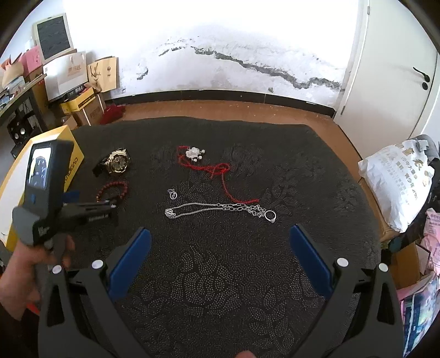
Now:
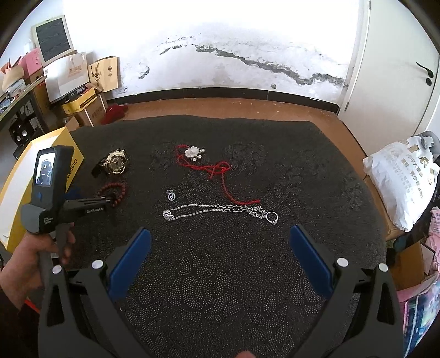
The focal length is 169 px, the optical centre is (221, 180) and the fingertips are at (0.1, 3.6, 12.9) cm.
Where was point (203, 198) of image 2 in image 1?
[204, 198]
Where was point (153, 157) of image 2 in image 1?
[154, 157]
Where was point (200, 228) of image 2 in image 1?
[202, 226]
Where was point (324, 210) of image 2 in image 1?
[321, 210]
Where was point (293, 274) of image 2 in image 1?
[291, 270]
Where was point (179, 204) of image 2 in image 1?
[180, 202]
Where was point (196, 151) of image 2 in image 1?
[196, 152]
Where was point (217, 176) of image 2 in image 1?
[217, 176]
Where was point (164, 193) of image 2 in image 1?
[165, 192]
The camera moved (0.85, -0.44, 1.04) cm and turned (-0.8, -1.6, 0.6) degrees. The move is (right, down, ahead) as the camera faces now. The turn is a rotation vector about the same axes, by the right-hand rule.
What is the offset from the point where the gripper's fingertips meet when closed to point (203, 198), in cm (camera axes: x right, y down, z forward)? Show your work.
Same point in image 1: (204, 198)
Lens distortion: small
Without the rotation = (204, 198) rotated by (0.8, 1.6, -0.6) degrees = (209, 196)
Parallax in x = 209 − 203 = 6 px, too small to triangulate
Depth by eye ≈ 27.2 cm
Right of the camera = (x − centre x) × depth ÷ focal length = (203 − 221) × 27.2 ÷ 169 = -2.9 cm
Down from the camera = (y − centre y) × depth ÷ focal length = (198 − 180) × 27.2 ÷ 169 = 2.9 cm
From the fingertips = (right, down, depth) − fingertips = (-2.9, 2.9, 27.2) − (0.1, 3.6, 12.9) = (-3.0, -0.7, 14.3) cm
Would closing now pinch that exact spot? no
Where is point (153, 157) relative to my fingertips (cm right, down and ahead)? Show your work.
Same point in image 1: (154, 157)
Lens distortion: small
Without the rotation = (154, 157) rotated by (0.8, 1.6, -0.6) degrees = (159, 156)
Parallax in x = 159 − 153 = 6 px, too small to triangulate
Depth by eye ≈ 33.1 cm
Right of the camera ≈ -14.1 cm
Down from the camera ≈ -4.8 cm
From the fingertips = (right, down, depth) − fingertips = (-14.1, -4.8, 33.1) − (0.1, 3.6, 12.9) = (-14.2, -8.4, 20.2) cm
Would closing now pinch that exact spot? no
